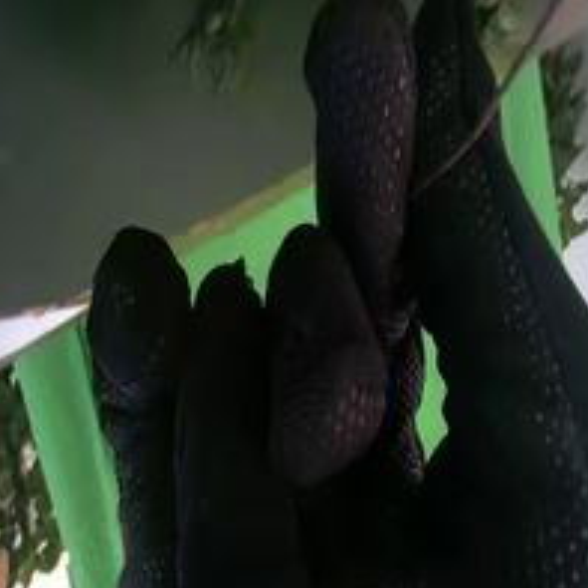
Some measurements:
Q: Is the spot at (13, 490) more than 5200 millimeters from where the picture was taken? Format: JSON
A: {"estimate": false}
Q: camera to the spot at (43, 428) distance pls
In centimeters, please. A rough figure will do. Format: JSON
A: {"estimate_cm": 122}
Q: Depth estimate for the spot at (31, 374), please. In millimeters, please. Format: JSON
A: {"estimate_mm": 1212}
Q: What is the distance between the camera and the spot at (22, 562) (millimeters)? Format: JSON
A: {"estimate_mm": 2491}
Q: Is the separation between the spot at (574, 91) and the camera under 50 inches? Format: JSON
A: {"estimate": false}
